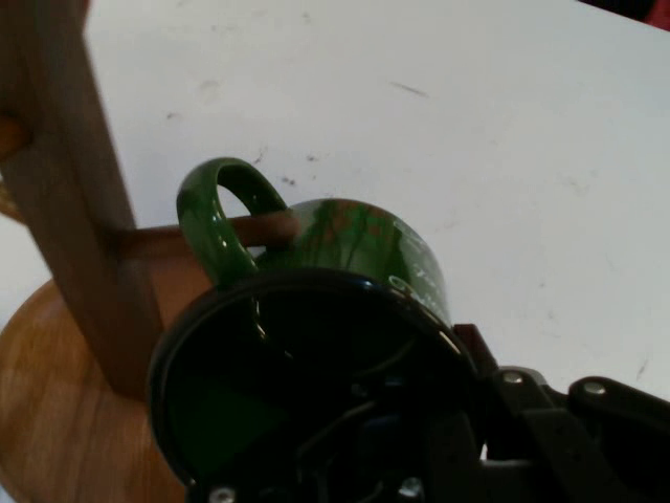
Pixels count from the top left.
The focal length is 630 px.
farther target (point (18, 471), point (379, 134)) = point (379, 134)
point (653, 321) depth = 37.3 cm
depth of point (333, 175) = 41.4 cm
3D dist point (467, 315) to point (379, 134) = 14.5 cm
